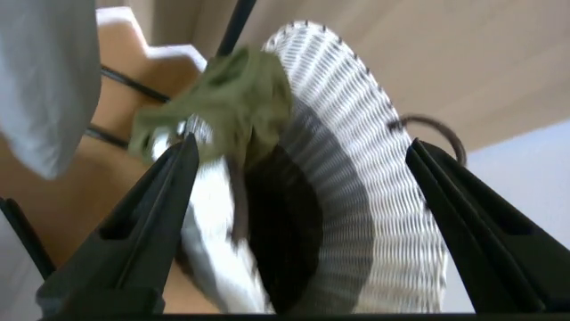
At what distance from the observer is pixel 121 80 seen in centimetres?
71.9

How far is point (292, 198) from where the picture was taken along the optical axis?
0.741 metres

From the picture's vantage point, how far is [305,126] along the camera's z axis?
0.605 metres

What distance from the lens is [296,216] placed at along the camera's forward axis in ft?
2.423

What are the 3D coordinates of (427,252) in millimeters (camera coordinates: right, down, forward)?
(217, 138, 432)

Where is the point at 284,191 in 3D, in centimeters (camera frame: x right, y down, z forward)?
(0.1, 7.7, 74.6)

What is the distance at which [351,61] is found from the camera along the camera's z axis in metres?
0.452

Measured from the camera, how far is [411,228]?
468mm

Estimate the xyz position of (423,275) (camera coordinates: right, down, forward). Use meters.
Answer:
(0.207, 0.168, 0.424)

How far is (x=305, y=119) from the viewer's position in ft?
1.933

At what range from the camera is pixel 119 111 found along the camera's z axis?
700 millimetres

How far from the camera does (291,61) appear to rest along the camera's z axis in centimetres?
50.1
